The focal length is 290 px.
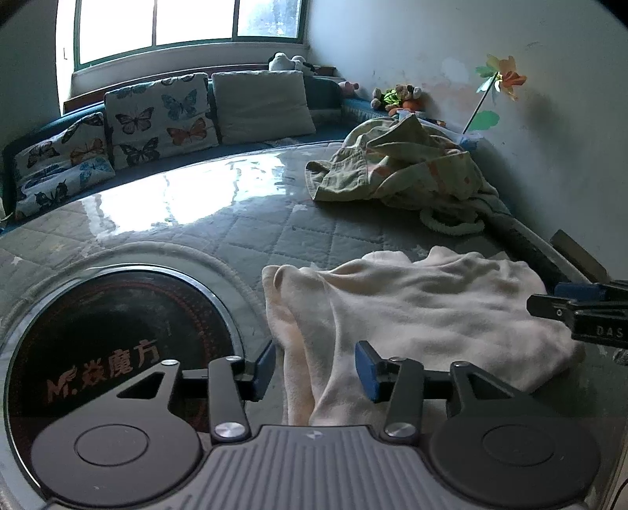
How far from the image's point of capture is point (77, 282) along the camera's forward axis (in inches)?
9.03

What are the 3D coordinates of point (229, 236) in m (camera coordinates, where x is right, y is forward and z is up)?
(-0.094, 0.301, 0.042)

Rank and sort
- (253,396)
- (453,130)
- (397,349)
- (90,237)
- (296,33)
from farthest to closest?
(296,33) > (453,130) > (90,237) > (397,349) > (253,396)

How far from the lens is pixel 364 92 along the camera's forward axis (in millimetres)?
1870

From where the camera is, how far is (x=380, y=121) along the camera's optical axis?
0.408 meters

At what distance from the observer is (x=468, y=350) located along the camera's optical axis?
187mm

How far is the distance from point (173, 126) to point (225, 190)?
4.333 ft

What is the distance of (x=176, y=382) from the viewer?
0.080m

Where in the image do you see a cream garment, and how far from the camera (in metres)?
(432, 306), 0.217 metres

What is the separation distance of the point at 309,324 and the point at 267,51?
9.068ft

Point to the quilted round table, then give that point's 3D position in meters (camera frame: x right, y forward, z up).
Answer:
[275, 228], at (-0.046, 0.319, 0.053)

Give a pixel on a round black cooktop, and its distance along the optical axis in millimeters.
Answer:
(110, 345), 190 millimeters

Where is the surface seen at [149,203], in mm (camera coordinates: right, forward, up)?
(-229, 343, 99)

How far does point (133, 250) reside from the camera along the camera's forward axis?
0.274 m

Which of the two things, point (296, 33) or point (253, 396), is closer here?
point (253, 396)

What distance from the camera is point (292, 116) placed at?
1.619 metres

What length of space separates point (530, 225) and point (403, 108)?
1031mm

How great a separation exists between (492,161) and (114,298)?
1.693 metres

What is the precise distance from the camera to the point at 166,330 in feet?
0.689

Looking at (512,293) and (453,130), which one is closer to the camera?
(512,293)
